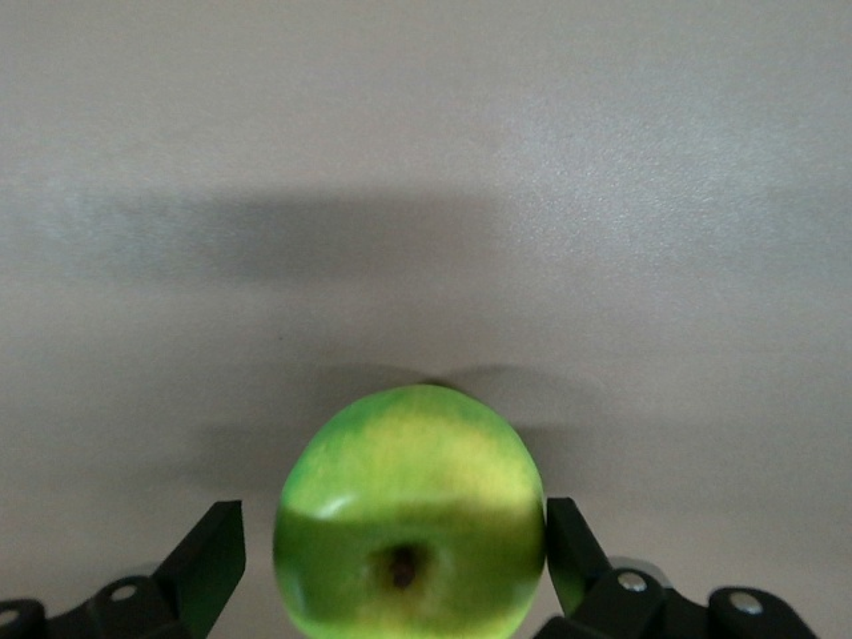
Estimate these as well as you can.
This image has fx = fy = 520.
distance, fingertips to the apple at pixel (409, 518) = 4 centimetres
